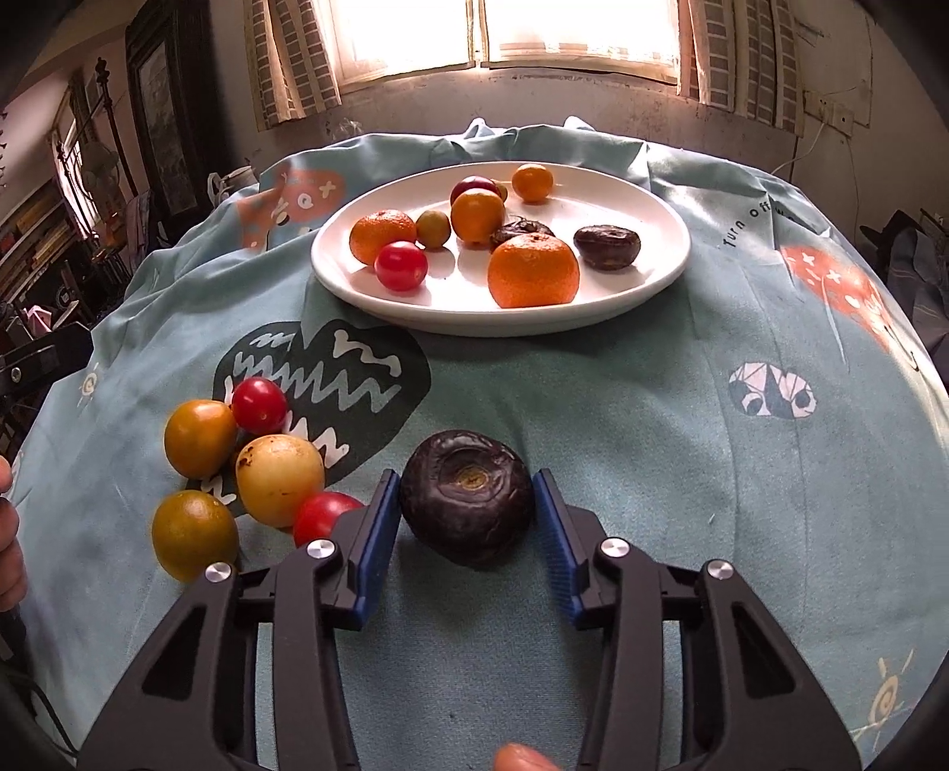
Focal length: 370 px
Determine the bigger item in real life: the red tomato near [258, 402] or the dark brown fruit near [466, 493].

The dark brown fruit.

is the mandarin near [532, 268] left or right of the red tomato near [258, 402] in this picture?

Right.

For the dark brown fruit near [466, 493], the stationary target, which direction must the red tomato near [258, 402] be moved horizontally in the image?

Right.

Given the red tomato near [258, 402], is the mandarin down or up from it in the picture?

Up.

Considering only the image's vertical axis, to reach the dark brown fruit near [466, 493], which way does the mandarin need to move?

Down.

